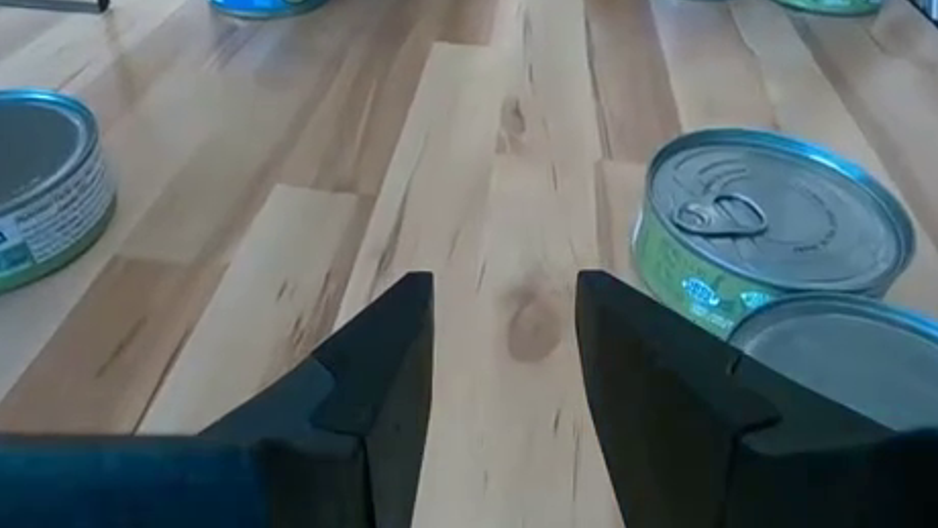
**Considering only the image, should the silver lid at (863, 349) be slid left or right to align with the gripper?**
left

**Is 8.4 centimeters forward too far, in the sense that the gripper's fingertips would go past the silver lid?**
yes

**In this image, which way should the gripper move vertically to get farther from the silver lid? Answer up or down.**
up

